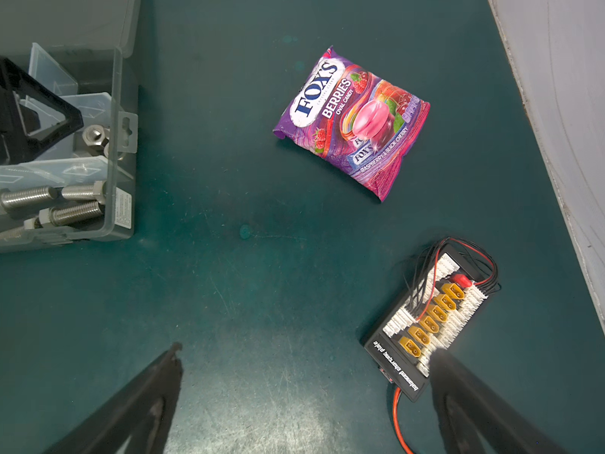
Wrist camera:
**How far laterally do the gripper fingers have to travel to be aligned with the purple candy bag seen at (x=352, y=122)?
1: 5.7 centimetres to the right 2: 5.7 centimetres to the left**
1

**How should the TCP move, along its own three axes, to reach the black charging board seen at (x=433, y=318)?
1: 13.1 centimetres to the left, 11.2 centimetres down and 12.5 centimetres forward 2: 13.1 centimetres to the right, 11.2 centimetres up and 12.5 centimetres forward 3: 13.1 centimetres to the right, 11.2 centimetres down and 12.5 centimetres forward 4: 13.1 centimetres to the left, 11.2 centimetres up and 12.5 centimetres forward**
3

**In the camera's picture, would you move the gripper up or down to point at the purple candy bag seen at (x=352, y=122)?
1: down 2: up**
2

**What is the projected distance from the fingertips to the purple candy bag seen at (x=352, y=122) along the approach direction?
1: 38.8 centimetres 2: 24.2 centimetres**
2

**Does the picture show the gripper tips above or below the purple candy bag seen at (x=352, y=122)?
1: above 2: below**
2

